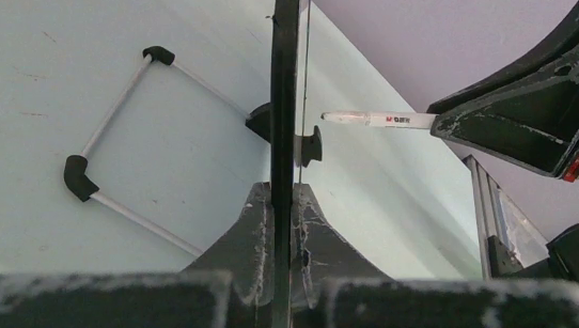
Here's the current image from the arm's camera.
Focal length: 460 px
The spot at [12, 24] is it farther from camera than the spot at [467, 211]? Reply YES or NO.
NO.
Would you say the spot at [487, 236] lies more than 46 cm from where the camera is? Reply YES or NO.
YES.
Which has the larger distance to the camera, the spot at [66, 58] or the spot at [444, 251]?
The spot at [444, 251].
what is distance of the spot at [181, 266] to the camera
27 cm.
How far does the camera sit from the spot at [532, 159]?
29 cm.
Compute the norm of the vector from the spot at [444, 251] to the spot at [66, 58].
43 cm.
